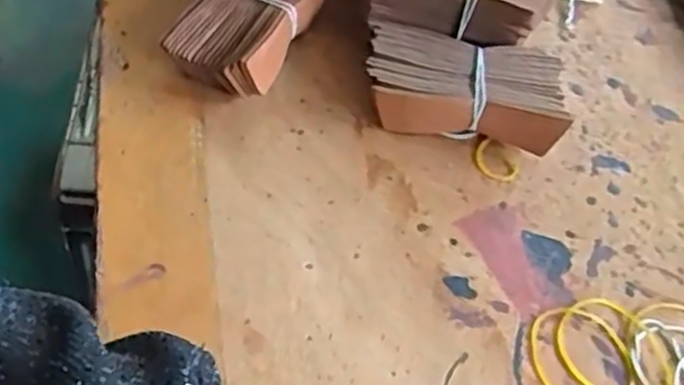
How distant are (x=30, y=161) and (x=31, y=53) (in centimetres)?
28.2

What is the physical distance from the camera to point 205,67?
48.3 centimetres

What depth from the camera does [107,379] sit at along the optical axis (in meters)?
0.24

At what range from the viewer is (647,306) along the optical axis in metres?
0.46

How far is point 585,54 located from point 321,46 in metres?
0.20

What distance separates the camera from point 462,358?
0.42 meters

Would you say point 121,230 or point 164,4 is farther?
point 164,4

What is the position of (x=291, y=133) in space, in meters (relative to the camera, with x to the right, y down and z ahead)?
(-0.035, -0.039, 0.497)

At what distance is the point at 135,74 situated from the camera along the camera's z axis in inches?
19.93

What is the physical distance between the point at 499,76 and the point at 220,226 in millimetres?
215

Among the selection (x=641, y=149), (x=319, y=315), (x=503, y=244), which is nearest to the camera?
(x=319, y=315)

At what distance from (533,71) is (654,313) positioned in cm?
17.3

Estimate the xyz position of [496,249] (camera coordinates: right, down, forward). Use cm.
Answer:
(9.2, 3.5, 46.8)

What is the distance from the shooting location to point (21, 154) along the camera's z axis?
1518 mm

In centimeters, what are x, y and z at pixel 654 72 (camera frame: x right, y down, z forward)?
(22.9, -8.9, 58.9)

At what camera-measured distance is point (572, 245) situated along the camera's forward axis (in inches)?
18.94

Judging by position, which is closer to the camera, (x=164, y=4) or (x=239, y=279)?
(x=239, y=279)

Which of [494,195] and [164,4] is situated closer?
[494,195]

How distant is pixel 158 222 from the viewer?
44.0 cm

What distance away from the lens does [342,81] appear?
53.0cm

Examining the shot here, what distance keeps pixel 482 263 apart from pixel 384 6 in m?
0.20

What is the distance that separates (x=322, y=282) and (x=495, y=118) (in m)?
0.16

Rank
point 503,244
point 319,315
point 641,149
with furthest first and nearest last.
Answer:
1. point 641,149
2. point 503,244
3. point 319,315
